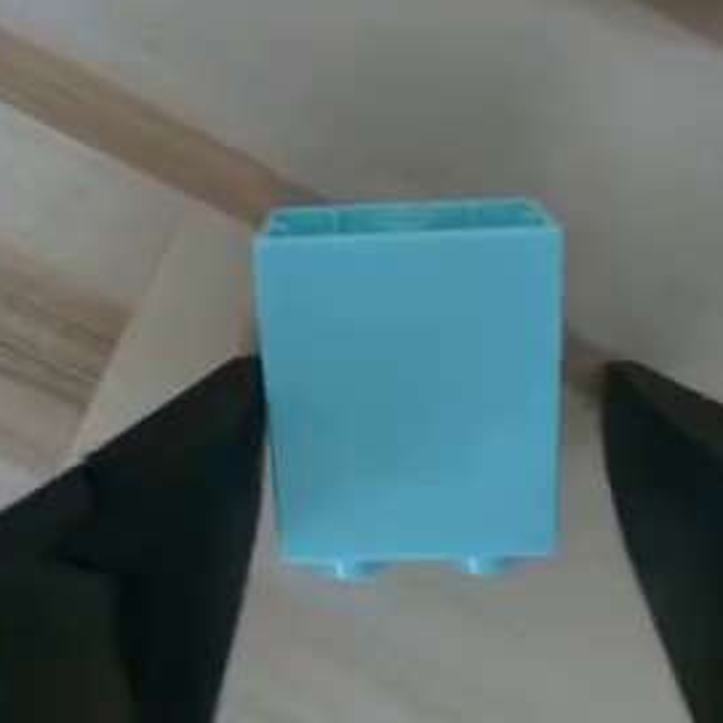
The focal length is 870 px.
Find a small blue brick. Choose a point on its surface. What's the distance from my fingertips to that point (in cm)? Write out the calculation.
Where the fingertips would meet: pixel (441, 395), depth ≈ 10.9 cm
Small blue brick: pixel (412, 286), depth ≈ 8.7 cm
Forward = object depth − fingertip depth = 8.7 − 10.9 = -2.2 cm
Right of the fingertips ≈ -0.5 cm
Down from the fingertips ≈ -1.5 cm
Distance = √(forward² + right² + down²) = √((-2.2)² + (-0.5)² + (-1.5)²) = 2.7 cm
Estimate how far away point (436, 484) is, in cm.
9.2
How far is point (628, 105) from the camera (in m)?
0.095
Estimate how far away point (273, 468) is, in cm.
9.2
